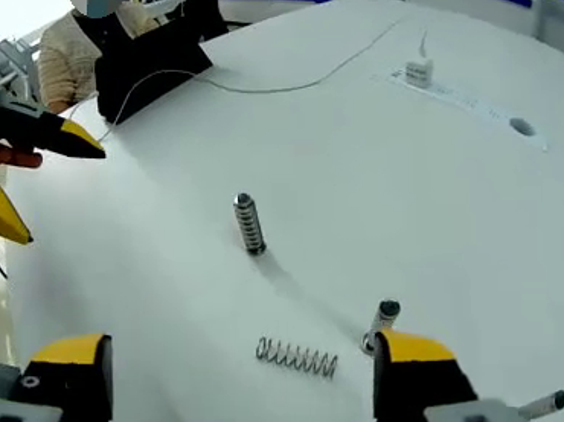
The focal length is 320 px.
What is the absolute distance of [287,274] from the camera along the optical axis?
24.1 centimetres

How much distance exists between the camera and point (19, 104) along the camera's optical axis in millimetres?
193

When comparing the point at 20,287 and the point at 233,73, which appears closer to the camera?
the point at 20,287

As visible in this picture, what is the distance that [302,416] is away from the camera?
167 mm

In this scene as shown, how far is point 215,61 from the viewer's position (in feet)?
1.91

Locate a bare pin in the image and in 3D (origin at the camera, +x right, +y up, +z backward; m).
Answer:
(380,320), at (0.052, -0.058, -0.157)

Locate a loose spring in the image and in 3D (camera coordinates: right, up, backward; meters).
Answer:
[296,358], at (0.011, -0.097, -0.194)

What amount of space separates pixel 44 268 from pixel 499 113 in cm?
58.7

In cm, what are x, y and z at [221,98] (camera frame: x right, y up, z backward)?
(-8.9, 17.0, -45.6)

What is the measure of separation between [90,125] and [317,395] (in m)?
0.53

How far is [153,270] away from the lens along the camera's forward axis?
25.5cm

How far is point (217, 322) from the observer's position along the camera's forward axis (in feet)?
0.72

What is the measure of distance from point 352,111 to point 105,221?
1.050 ft

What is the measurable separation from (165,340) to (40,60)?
1.04 m

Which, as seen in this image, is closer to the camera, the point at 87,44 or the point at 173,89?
the point at 173,89

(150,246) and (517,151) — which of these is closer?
(150,246)

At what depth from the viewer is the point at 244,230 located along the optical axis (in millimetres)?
238

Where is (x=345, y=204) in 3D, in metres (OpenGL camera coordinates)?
(0.057, 0.005, -0.283)

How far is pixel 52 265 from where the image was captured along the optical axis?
0.26m
